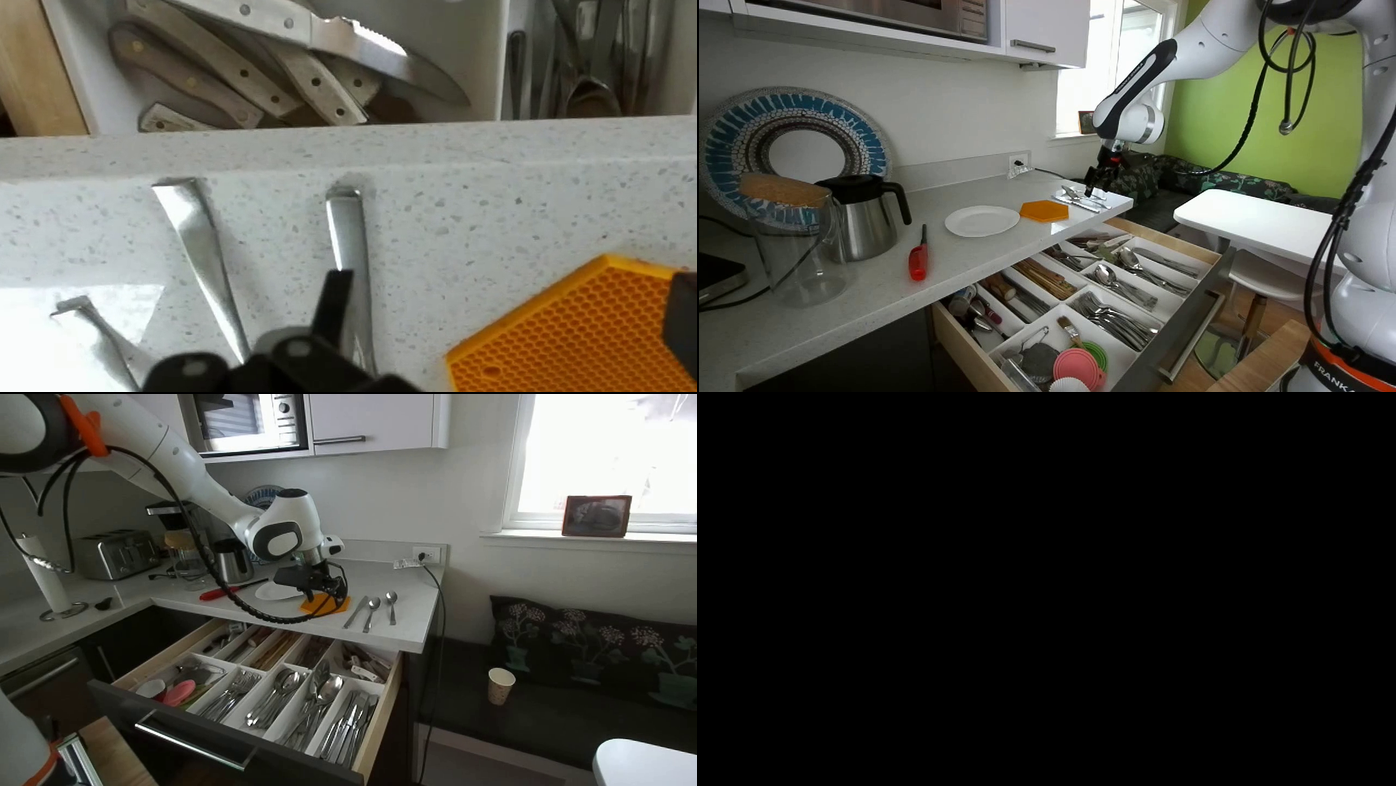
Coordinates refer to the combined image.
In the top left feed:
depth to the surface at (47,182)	9.7 inches
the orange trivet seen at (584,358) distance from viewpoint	11.1 inches
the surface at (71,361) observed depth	12.1 inches
